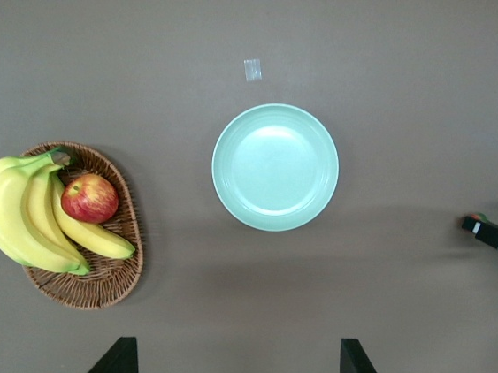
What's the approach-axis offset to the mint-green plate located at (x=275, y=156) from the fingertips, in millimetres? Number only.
396
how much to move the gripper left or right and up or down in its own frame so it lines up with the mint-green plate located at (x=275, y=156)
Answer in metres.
right by 0.031 / up by 0.122
